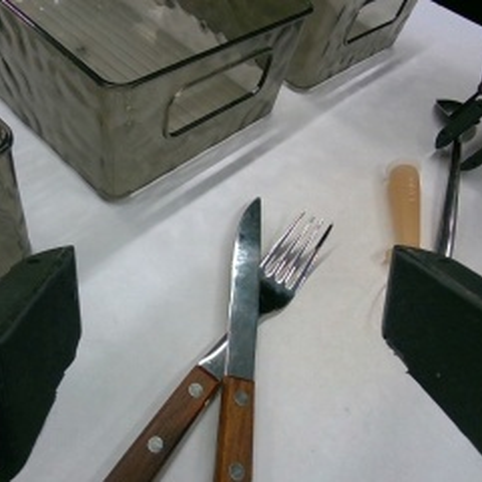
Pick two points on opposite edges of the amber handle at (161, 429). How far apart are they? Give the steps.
Actual size ≈ 1.2 cm
Opposite edges: (152, 422), (177, 442)
Size in pixels = √((177 - 152)² + (442 - 422)²) = 32 px
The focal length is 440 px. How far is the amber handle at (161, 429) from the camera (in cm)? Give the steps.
Depth = focal length × actual size / size in pixels = 440 × 1.2 / 32 = 16.5 cm
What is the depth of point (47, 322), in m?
0.081
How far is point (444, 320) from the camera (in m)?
0.081
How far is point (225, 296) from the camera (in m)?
0.221
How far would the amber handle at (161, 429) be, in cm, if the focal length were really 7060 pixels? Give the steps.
Depth = focal length × actual size / size in pixels = 7060 × 1.2 / 32 = 264.8 cm
